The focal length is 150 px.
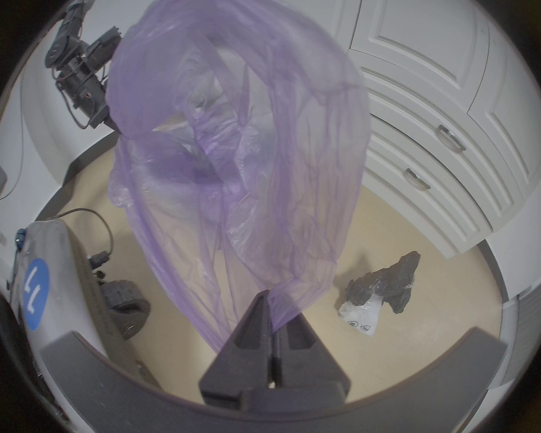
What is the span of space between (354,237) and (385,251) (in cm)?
12.4

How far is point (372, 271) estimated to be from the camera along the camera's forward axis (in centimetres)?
34.4

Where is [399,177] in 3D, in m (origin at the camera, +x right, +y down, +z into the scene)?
(0.465, -0.143, 0.408)

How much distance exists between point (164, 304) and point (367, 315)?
17.06 inches

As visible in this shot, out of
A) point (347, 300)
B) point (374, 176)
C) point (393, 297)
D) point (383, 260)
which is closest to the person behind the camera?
point (393, 297)

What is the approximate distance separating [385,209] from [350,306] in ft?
1.403

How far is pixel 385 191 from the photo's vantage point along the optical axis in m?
0.483

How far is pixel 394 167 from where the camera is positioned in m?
0.406

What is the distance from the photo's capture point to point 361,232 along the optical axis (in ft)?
1.353

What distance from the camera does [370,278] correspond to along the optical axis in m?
0.236

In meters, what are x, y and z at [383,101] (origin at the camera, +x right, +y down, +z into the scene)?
(0.348, -0.355, 0.301)

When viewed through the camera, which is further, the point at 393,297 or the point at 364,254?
the point at 364,254

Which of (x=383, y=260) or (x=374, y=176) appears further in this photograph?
(x=374, y=176)

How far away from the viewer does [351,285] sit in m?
0.250

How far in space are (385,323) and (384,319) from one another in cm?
1.2

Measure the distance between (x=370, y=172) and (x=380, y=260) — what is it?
0.334 m

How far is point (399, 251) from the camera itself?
0.386 m

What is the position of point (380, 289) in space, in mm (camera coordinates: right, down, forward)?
(206, 136, 214)

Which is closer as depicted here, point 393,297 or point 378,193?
point 393,297

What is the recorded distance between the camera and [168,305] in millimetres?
250

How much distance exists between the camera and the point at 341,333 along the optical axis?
25.5cm

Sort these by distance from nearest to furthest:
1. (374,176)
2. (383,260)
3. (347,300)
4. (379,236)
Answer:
(347,300) < (383,260) < (379,236) < (374,176)

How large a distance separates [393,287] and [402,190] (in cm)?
41.8
